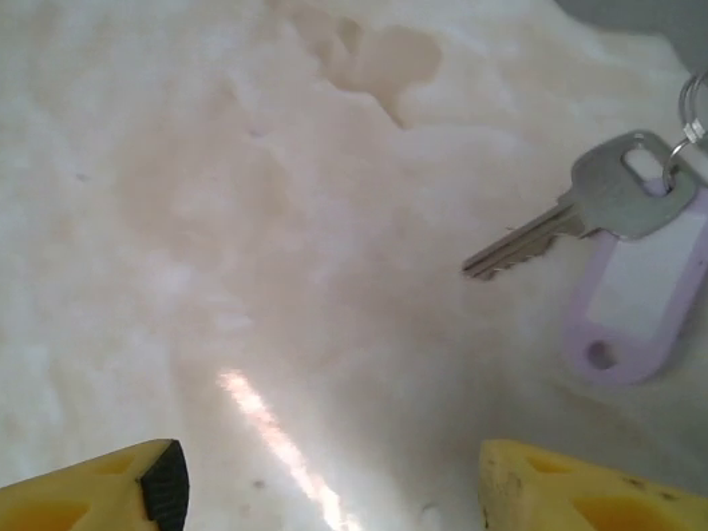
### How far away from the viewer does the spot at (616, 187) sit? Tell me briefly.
It's 0.126m away.

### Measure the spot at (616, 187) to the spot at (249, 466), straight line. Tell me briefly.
Best guess: 0.121m.

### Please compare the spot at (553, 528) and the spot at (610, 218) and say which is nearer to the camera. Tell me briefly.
Pretty sure it's the spot at (553, 528).

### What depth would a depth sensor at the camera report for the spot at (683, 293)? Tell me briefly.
That's 0.117m.

